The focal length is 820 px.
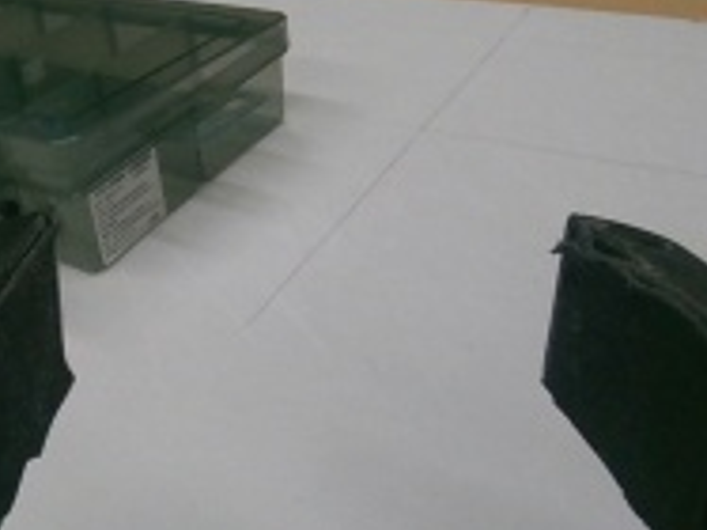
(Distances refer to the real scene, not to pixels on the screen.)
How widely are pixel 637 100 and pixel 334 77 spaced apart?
132 mm

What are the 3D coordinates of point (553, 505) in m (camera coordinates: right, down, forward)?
(0.045, 0.055, 0.198)

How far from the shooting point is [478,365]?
235 millimetres

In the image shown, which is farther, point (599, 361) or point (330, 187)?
point (330, 187)

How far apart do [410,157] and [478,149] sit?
1.05 inches

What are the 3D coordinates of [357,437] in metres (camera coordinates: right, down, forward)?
(0.000, 0.044, 0.214)

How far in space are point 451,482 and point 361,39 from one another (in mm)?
283

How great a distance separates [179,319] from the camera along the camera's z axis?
25.1 centimetres

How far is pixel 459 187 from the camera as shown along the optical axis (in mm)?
311

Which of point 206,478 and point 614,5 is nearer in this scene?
point 206,478

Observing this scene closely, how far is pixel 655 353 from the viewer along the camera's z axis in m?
0.09

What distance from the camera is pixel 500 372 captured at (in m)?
0.23

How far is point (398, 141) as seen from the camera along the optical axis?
34.1 centimetres

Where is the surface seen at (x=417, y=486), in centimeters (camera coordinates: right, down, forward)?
(1.5, 5.3, 20.2)

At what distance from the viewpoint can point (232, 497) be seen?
0.20 metres

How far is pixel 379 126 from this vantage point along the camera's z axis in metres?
0.35

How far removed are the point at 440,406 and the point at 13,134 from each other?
0.15 meters

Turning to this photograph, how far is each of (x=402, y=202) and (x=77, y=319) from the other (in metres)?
0.12

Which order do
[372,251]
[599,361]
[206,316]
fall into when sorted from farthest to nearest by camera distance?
1. [372,251]
2. [206,316]
3. [599,361]

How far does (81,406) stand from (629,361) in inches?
6.71

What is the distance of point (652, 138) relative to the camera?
337mm

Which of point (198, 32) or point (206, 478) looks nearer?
point (206, 478)

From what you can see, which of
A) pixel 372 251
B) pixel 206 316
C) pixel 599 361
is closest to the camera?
pixel 599 361
